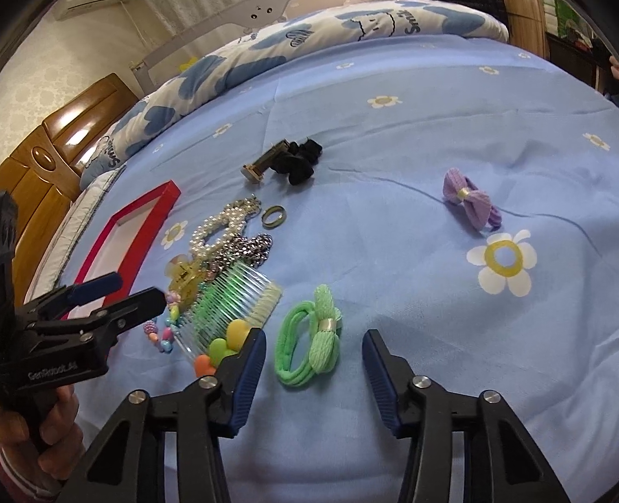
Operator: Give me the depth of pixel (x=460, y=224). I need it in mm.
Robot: around 148 mm
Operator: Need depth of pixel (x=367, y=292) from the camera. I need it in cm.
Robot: around 14.4 cm
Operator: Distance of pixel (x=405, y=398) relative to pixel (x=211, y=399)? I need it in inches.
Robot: around 2.5 in
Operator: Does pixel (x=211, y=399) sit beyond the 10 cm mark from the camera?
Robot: no
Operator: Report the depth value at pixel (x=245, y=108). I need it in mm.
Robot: around 506 mm
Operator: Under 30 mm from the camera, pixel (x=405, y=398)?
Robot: no
